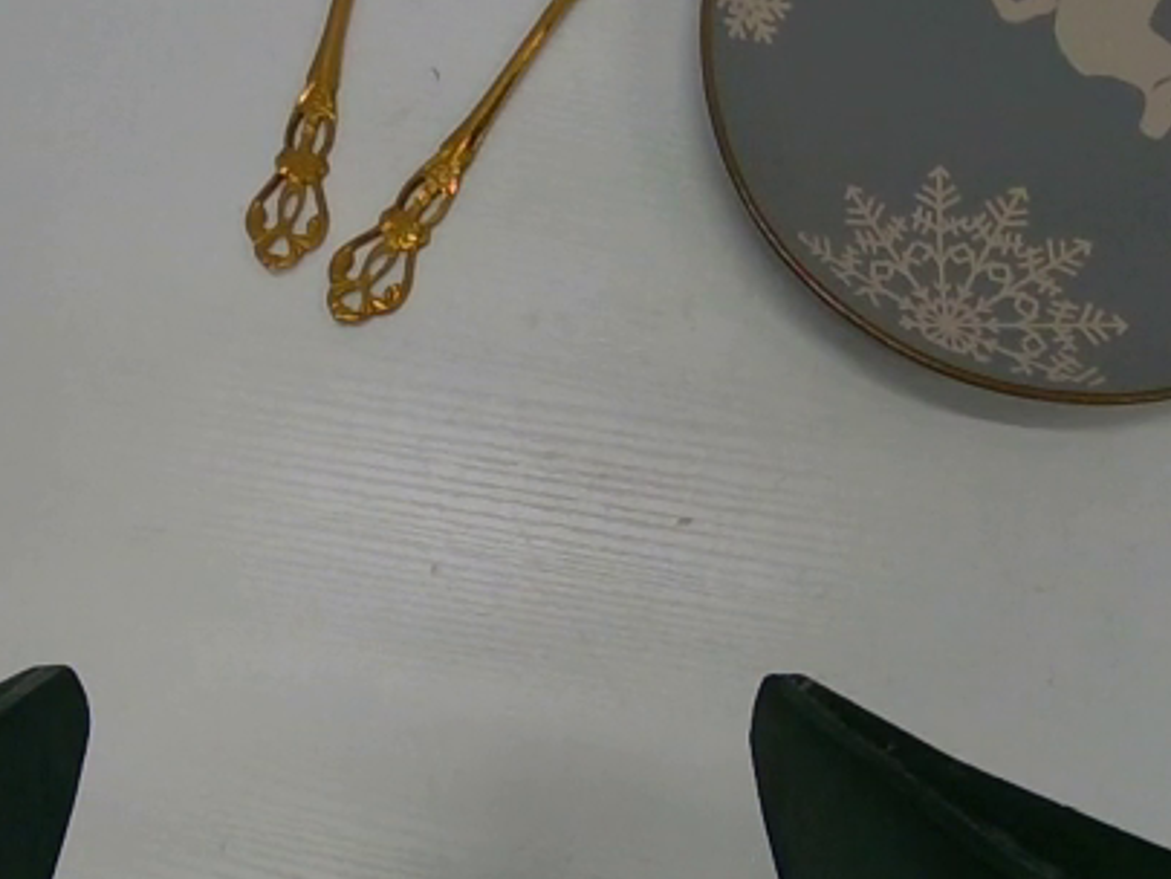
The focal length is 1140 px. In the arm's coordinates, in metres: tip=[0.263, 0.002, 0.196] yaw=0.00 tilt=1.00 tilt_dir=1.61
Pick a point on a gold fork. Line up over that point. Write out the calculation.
Gold fork: pixel (539, 36)
Spot straight below the gripper: (477, 693)
Gap right in the image ≈ 0.018 m
Gap up in the image ≈ 0.198 m
Image right, in the arm's axes = (cos(yaw), sin(yaw)) = (cos(0.00), sin(0.00)) = (1.000, 0.000)
Image up, in the arm's axes = (-sin(yaw), cos(yaw)) = (0.000, 1.000)
Move = gap right * image right + gap up * image up = 0.018 * (1.000, 0.000) + 0.198 * (0.000, 1.000) = (0.018, 0.198) m
Target = tip + move = (0.263, 0.002) + (0.018, 0.198) = (0.281, 0.200) m
Distance to move = sqrt(0.018^2 + 0.198^2) = 0.199 m
Already lined up (within 0.02 m)? 0.199 >= 0.02, so no
